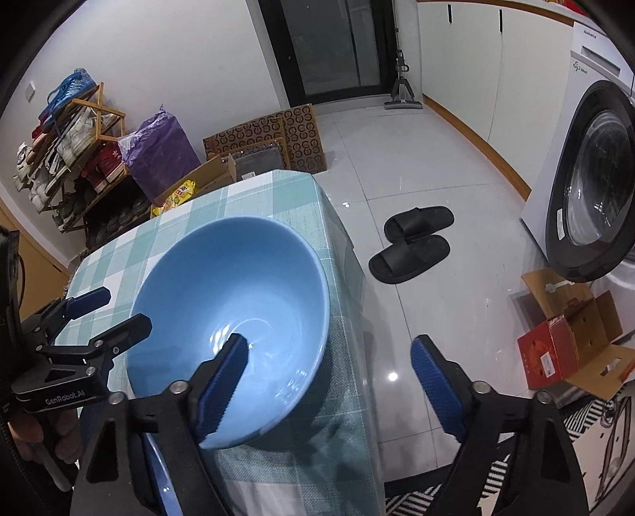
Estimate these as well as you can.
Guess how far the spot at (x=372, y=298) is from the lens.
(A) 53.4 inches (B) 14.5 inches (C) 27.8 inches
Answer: C
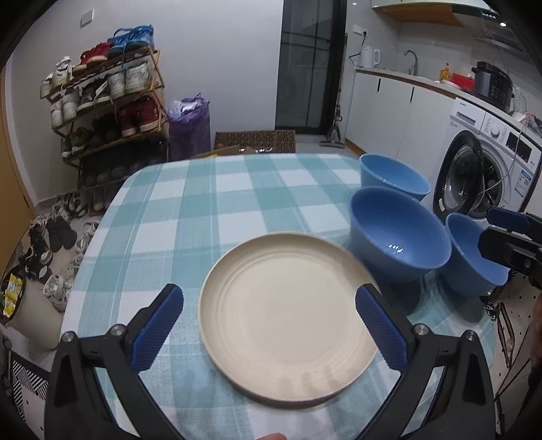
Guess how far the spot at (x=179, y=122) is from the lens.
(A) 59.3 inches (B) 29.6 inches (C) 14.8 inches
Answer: B
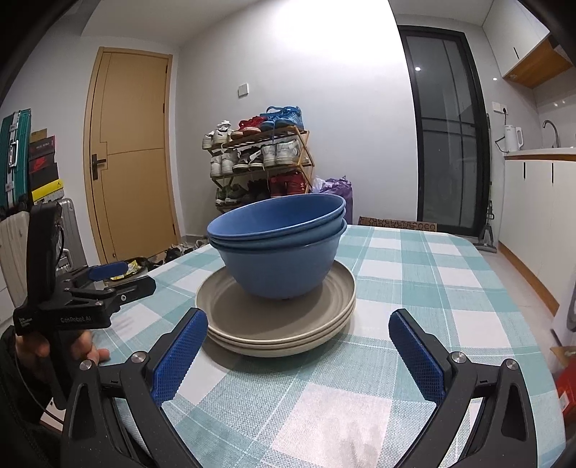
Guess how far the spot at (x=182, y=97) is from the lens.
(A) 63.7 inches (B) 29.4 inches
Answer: A
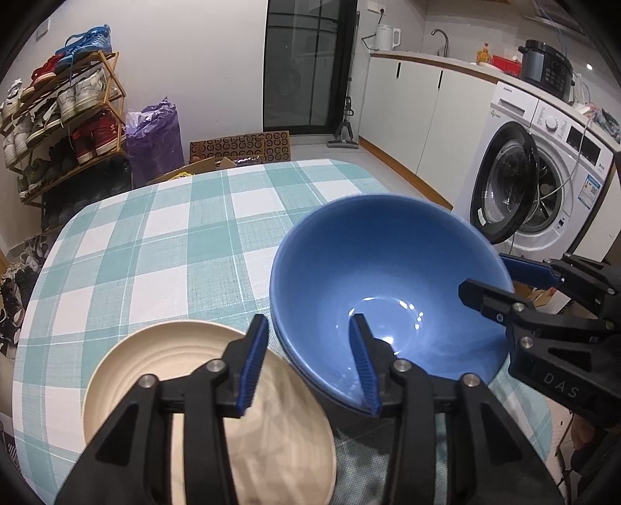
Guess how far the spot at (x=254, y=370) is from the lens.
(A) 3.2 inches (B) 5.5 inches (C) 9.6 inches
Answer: A
